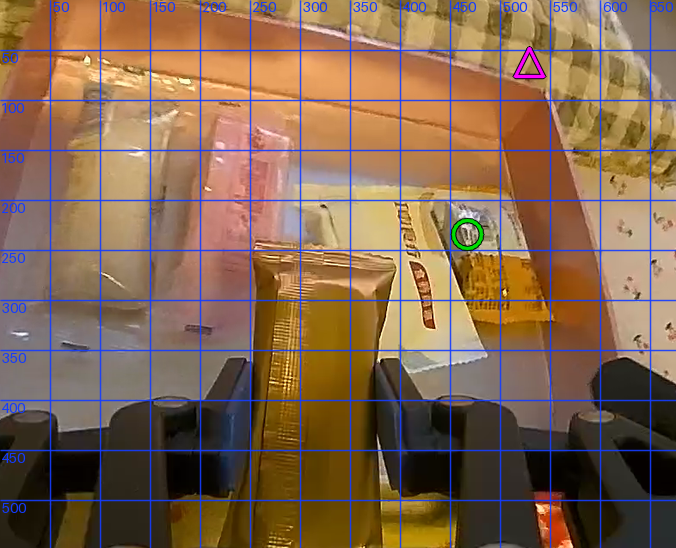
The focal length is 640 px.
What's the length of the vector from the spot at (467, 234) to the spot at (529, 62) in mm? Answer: 119 mm
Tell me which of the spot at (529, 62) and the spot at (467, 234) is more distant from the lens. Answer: The spot at (529, 62)
